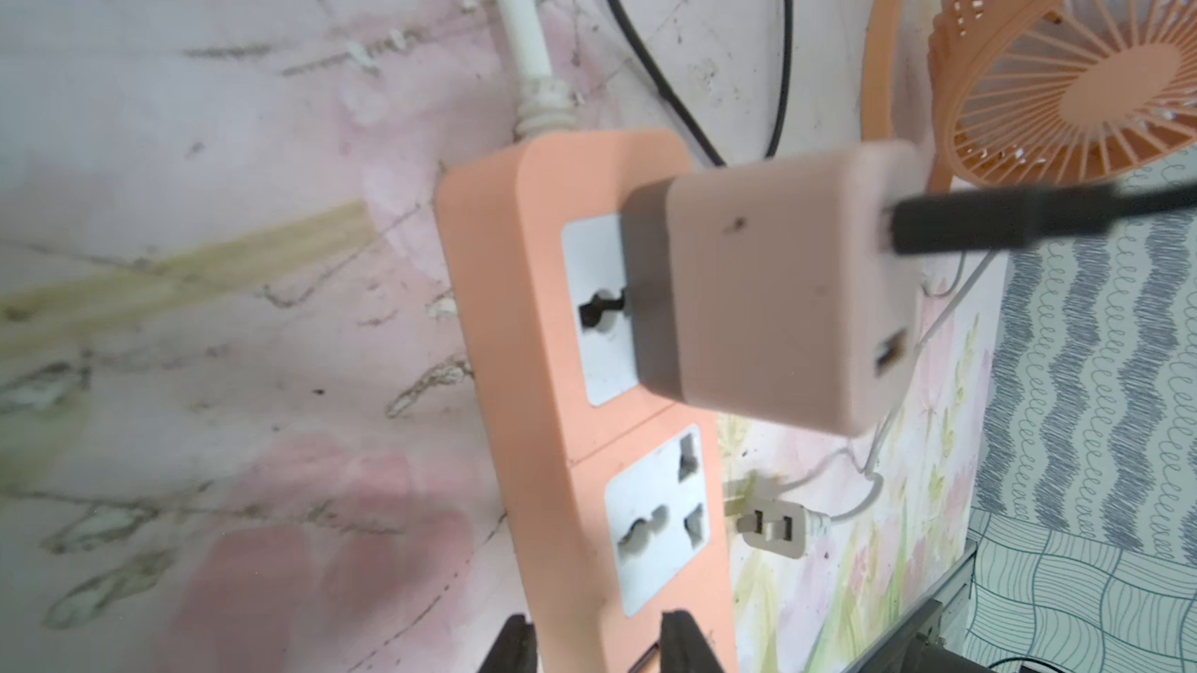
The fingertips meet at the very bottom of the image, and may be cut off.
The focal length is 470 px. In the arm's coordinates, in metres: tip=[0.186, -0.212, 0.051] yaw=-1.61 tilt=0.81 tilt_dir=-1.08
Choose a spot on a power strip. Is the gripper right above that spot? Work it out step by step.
Power strip: at (556, 401)
Where the gripper would land: (555, 608)
Error right in the image ~ -0.008 m
Error up in the image ~ 0.046 m
Image right, in the arm's axes = (cos(yaw), sin(yaw)) = (cos(-1.61), sin(-1.61)) = (-0.039, -0.999)
Image up, in the arm's axes = (-sin(yaw), cos(yaw)) = (0.999, -0.039)
Move = error right * image right + error up * image up = -0.008 * (-0.039, -0.999) + 0.046 * (0.999, -0.039) = (0.046, 0.006) m
Goal = tip + move = (0.186, -0.212) + (0.046, 0.006) = (0.232, -0.206) m
Length of the move = sqrt(0.046**2 + 0.006**2) = 0.046 m
Lined up (within 0.02 m)? 0.046 >= 0.02, so no
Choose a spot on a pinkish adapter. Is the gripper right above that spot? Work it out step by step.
Pinkish adapter: at (774, 283)
Where the gripper would land: (555, 608)
Error right in the image ~ 0.007 m
Error up in the image ~ 0.065 m
Image right, in the arm's axes = (cos(yaw), sin(yaw)) = (cos(-1.61), sin(-1.61)) = (-0.039, -0.999)
Image up, in the arm's axes = (-sin(yaw), cos(yaw)) = (0.999, -0.039)
Move = error right * image right + error up * image up = 0.007 * (-0.039, -0.999) + 0.065 * (0.999, -0.039) = (0.065, -0.010) m
Goal = tip + move = (0.186, -0.212) + (0.065, -0.010) = (0.251, -0.222) m
Length of the move = sqrt(0.065**2 + (-0.010)**2) = 0.066 m
Lined up (within 0.02 m)? 0.066 >= 0.02, so no
